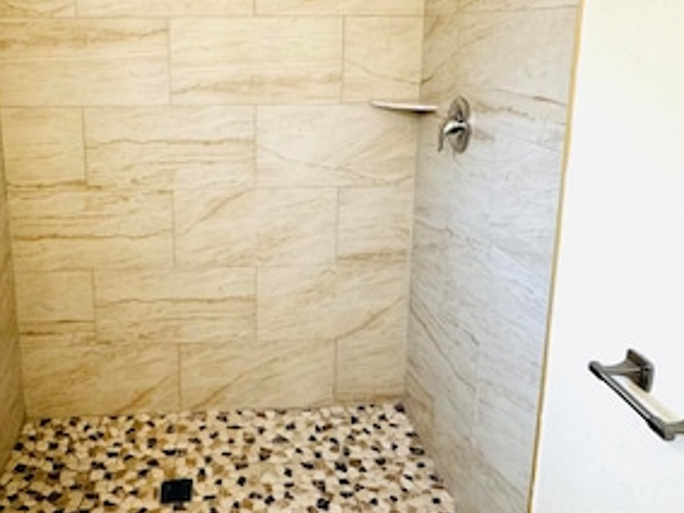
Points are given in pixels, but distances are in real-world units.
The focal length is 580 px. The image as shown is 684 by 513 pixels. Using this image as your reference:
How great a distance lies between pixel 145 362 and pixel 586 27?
1781 mm

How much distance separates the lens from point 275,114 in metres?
1.94

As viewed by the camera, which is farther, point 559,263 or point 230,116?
point 230,116

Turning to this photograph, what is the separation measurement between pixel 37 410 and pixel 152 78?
52.8 inches

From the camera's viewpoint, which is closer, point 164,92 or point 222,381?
point 164,92

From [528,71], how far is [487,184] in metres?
0.34

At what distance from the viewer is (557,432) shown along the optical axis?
148 centimetres

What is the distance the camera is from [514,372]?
1617mm

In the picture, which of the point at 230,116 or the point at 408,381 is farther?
the point at 408,381

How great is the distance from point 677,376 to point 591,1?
692 mm

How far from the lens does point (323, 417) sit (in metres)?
2.35

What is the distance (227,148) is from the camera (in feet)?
6.37

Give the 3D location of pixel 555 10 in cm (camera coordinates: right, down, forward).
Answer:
(45, -54, 128)

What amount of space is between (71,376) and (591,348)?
1.73 meters

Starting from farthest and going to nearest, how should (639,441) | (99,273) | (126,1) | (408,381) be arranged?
1. (408,381)
2. (99,273)
3. (126,1)
4. (639,441)

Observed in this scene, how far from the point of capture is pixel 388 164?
2.10m

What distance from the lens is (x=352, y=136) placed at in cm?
204

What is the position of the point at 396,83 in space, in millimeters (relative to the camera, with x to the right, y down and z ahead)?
(171, -619, 2000)

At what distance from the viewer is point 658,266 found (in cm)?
111

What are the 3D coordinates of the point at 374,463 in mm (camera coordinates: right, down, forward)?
(73, 676, 2172)

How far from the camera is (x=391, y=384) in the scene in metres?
2.42

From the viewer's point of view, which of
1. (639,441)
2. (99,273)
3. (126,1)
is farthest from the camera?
(99,273)

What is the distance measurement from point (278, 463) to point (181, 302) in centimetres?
64
